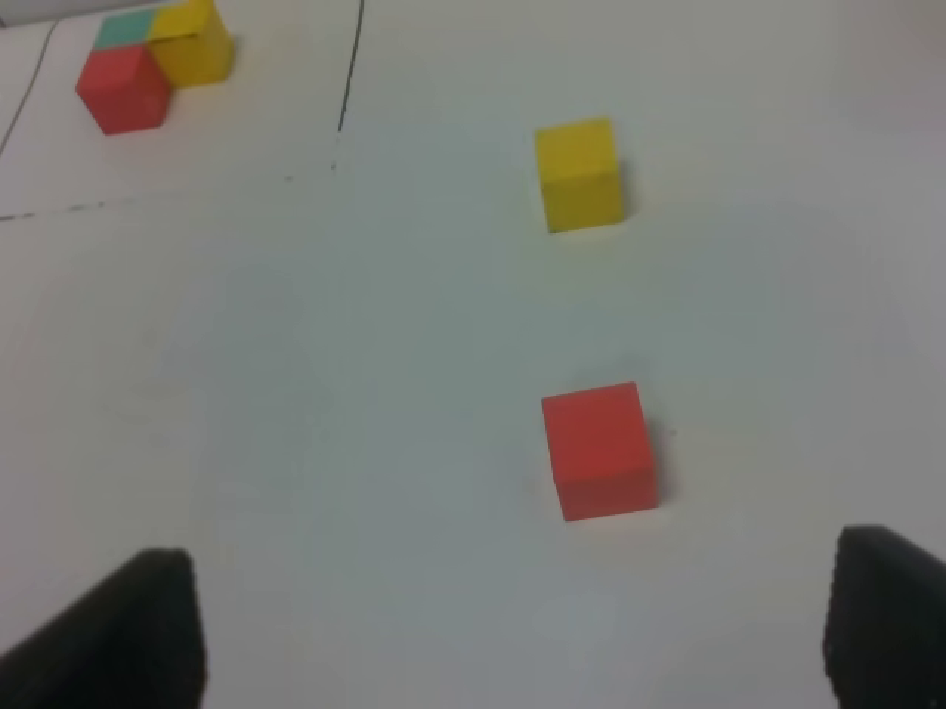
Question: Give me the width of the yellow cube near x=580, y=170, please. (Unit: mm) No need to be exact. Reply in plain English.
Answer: 41 millimeters, roughly.

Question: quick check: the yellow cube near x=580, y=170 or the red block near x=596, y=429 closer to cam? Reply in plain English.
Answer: The red block sits closer.

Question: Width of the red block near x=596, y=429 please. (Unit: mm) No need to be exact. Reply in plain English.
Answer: Best guess: 40 millimeters.

